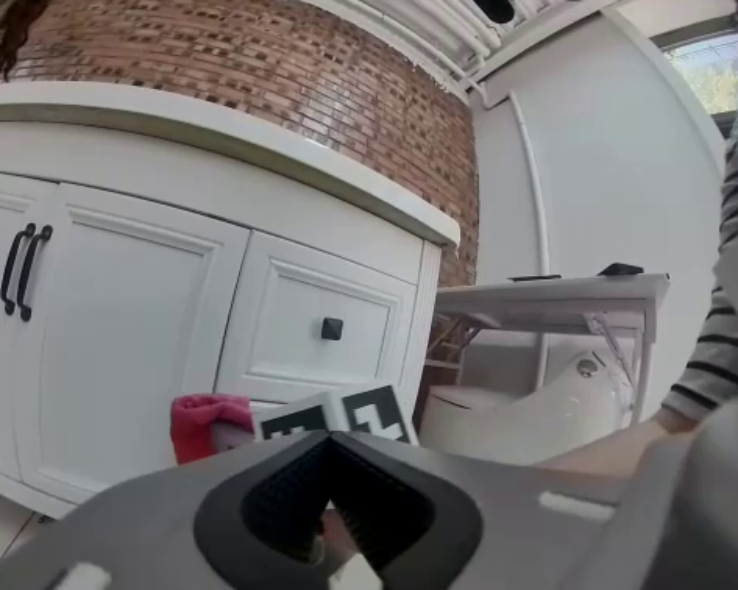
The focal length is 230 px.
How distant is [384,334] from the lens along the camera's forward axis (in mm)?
396

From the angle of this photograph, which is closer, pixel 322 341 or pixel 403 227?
pixel 322 341

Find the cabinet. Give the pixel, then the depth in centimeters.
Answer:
(116, 337), 18.2 centimeters

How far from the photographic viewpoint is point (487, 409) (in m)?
0.597

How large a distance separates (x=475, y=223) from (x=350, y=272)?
1311mm

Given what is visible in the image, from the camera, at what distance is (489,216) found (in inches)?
54.82

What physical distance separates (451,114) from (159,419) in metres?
2.077

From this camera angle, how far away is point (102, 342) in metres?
0.170

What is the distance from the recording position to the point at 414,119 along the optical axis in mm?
1226

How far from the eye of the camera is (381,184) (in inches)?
14.24

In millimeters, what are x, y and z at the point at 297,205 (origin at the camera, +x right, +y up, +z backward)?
(-101, 133, -324)

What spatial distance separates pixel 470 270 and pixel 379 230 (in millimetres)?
1100

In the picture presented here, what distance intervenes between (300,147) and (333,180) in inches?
2.57

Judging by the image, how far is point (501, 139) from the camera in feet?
4.604

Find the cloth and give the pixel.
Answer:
(206, 425)

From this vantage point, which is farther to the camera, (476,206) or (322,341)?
(476,206)

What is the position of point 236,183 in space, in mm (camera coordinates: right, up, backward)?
(-176, 159, -277)

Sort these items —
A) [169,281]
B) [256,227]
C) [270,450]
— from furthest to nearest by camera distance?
[256,227] → [169,281] → [270,450]

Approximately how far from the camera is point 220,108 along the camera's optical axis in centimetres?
23.0
